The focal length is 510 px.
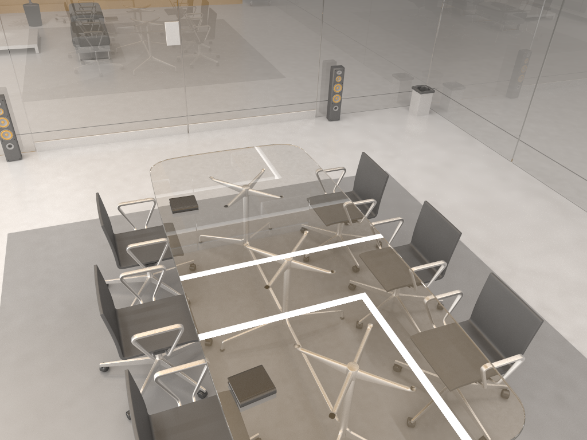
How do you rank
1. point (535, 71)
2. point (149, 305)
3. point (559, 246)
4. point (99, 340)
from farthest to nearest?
point (535, 71) > point (559, 246) > point (99, 340) > point (149, 305)

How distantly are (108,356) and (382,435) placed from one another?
2.01 metres

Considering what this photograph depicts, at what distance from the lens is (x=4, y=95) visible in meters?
5.29

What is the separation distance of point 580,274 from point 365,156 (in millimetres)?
2098

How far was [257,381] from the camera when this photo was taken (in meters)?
2.38

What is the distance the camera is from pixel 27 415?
302 cm

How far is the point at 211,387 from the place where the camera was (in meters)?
3.24

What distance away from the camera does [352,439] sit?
220 cm

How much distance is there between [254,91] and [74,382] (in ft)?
13.6

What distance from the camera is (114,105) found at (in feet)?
18.9

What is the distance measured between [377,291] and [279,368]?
0.80 m

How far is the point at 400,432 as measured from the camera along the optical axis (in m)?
2.23

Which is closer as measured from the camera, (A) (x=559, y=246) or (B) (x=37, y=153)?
(A) (x=559, y=246)

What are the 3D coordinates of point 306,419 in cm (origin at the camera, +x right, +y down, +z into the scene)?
(6, 89, 227)

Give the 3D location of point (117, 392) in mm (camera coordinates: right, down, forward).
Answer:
(-1098, 1077, 3178)

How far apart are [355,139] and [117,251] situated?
11.8 ft

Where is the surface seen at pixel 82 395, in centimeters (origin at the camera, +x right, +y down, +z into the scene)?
(-131, 109, 315)

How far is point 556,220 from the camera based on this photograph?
500 centimetres

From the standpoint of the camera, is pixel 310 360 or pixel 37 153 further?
pixel 37 153

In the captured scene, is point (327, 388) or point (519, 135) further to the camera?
point (519, 135)

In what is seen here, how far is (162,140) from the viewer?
6.08 metres

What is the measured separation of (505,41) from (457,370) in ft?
14.9

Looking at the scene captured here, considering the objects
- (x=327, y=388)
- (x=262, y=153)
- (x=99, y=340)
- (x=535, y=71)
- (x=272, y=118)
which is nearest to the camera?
(x=327, y=388)
